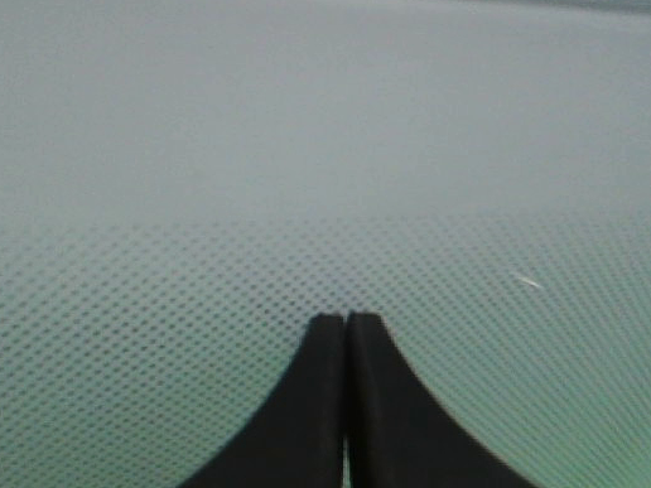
**Determine whether the surface at (427, 402) is located at a distance greater than 5 centimeters from the camera.**
Yes.

**Determine whether the surface at (198, 481) is located at a distance greater than 3 centimeters from the camera.**
Yes.

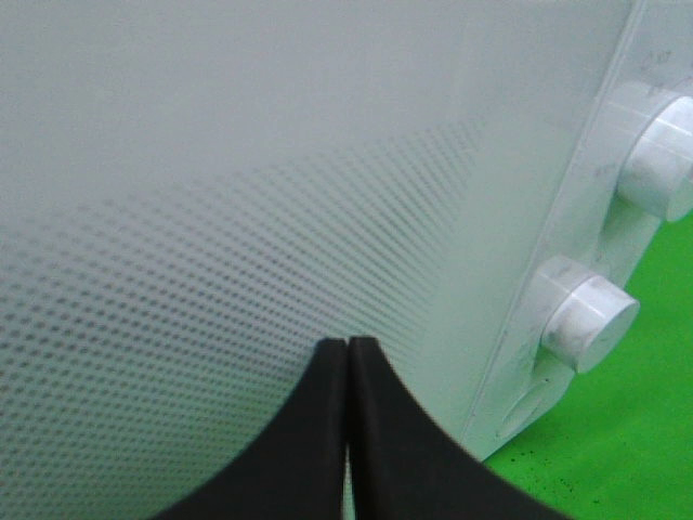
**Determine whether the surface at (172, 420) is located at a distance greater than 6 centimeters from the camera.**
Yes.

**Determine whether the surface at (110, 151) is located at a distance greater than 4 centimeters from the camera.**
Yes.

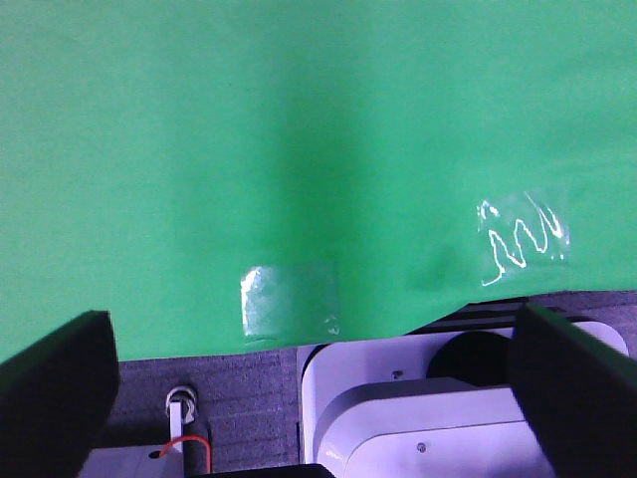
**Determine whether the surface at (459, 170) is located at a distance greater than 50 centimeters from the camera.**
No.

**Determine whether the surface at (587, 58) is located at a distance greater than 14 centimeters from the camera.**
Yes.

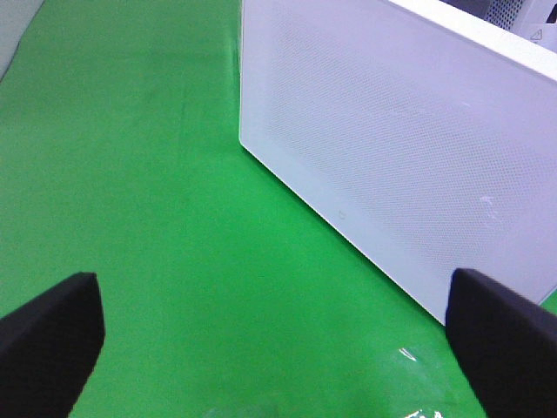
**Determine whether the surface at (424, 30) is located at a distance greater than 40 centimeters from the camera.**
No.

**Determine whether the surface at (231, 167) is located at a distance greater than 32 centimeters from the camera.**
Yes.

